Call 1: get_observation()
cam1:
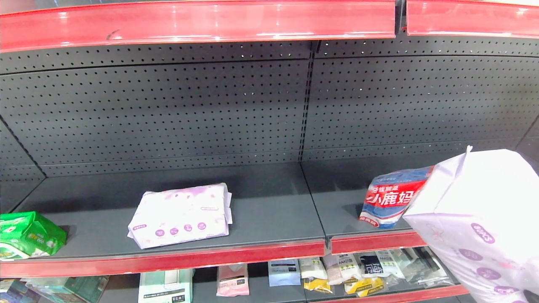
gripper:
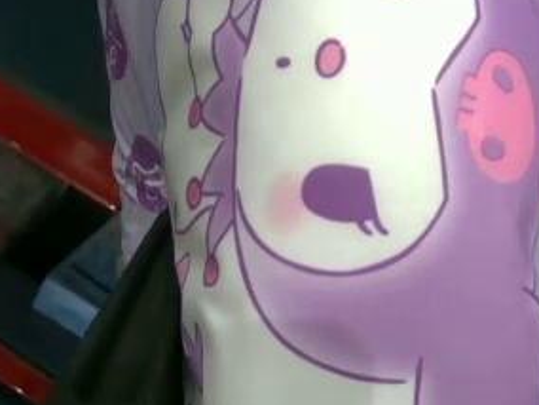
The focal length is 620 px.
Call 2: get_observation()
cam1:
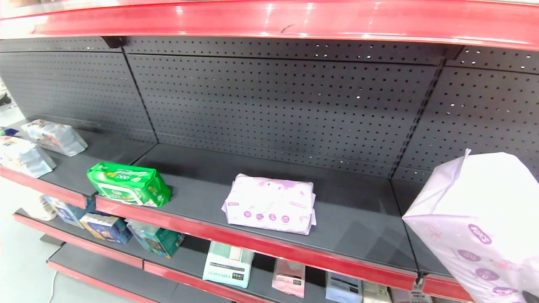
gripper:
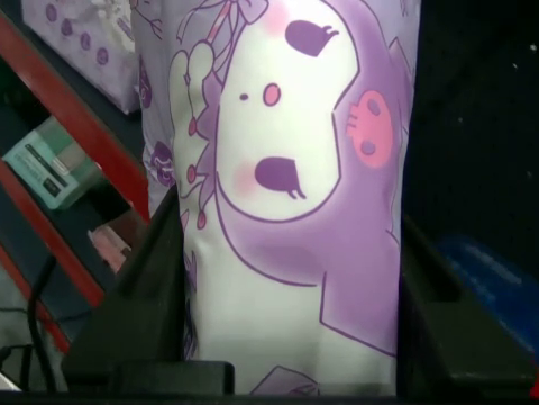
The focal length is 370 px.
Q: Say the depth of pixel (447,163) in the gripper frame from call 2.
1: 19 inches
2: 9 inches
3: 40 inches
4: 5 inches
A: 1
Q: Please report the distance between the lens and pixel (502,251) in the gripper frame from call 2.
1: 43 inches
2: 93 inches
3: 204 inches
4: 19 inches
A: 4
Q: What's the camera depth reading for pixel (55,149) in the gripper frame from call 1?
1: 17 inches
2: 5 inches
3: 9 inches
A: 1
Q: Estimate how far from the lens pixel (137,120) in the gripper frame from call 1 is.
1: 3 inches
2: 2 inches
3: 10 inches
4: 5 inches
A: 4
